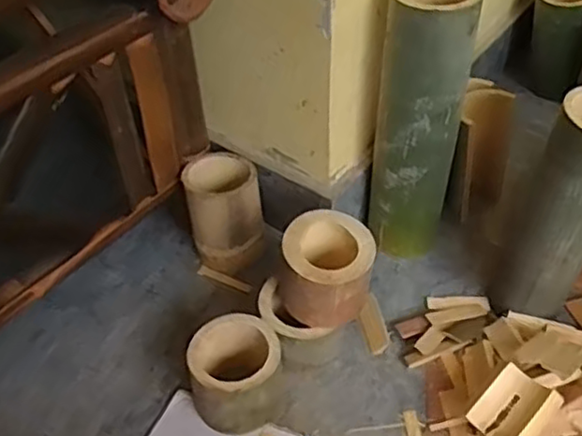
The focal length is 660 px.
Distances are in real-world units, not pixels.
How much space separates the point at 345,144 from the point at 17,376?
0.438 m

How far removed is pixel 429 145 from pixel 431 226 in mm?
140

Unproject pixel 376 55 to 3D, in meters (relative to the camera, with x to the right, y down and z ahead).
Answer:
(0.093, -0.177, 0.719)

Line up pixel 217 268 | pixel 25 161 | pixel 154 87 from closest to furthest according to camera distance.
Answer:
pixel 25 161
pixel 154 87
pixel 217 268

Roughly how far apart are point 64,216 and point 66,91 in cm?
13.3

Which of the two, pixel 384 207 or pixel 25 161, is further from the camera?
pixel 384 207

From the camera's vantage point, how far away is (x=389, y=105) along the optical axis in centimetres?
70.9

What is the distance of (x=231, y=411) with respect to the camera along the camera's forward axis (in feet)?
2.047

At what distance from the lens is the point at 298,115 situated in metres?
0.746

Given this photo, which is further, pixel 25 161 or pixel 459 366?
pixel 459 366

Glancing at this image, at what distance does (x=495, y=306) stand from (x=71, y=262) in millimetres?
470

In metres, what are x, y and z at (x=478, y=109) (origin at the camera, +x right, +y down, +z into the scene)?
(0.235, -0.136, 0.822)

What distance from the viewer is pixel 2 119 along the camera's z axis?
57.9 centimetres

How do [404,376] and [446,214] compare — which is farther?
[446,214]

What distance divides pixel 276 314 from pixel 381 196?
206mm

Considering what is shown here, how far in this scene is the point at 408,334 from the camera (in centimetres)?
73.3

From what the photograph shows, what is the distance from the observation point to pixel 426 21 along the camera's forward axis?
636mm

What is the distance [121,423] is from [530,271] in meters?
0.450

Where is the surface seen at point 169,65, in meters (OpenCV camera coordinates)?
(-0.128, -0.161, 0.703)

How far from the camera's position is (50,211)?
0.667 m

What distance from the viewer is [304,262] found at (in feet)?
2.054

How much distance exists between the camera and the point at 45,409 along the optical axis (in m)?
0.687

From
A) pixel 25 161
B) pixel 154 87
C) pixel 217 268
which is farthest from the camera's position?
pixel 217 268
